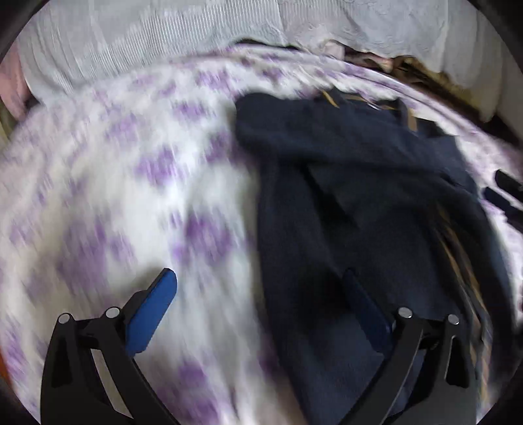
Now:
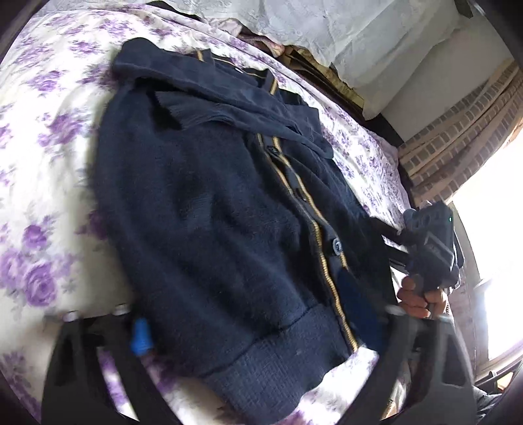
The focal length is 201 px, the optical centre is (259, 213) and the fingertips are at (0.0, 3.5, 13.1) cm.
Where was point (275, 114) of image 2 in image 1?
[429, 164]
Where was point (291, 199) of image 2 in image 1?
[461, 294]
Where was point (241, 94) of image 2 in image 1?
[394, 146]
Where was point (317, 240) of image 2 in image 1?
[475, 335]
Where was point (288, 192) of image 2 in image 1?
[459, 286]
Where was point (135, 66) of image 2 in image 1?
[268, 134]
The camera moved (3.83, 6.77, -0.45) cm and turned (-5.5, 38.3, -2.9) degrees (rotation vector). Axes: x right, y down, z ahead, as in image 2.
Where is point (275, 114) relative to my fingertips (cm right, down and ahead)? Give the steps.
Match in image 1: (429, 164)
Lens distortion: too large to triangulate
Depth ≈ 23.8 cm
Right of the camera ≈ 2.1 cm
Down from the camera ≈ -12.9 cm
From the fingertips = (right, down, depth) − fingertips = (2.1, -12.9, 23.8) − (0.0, 3.5, 13.1) = (2.1, -16.4, 10.7) cm
Between the fingers? no
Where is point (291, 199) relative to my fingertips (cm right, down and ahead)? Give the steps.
Match in image 1: (461, 294)
Lens distortion: too large to triangulate
Depth ≈ 17.2 cm
Right of the camera = (x − centre x) × depth ÷ focal length = (291 − 259) × 17.2 ÷ 201 = 2.7 cm
Down from the camera = (y − centre y) × depth ÷ focal length = (199 − 213) × 17.2 ÷ 201 = -1.2 cm
From the fingertips = (right, down, depth) − fingertips = (2.7, -1.2, 17.2) − (0.0, 3.5, 13.1) = (2.7, -4.7, 4.1) cm
Between the fingers? no
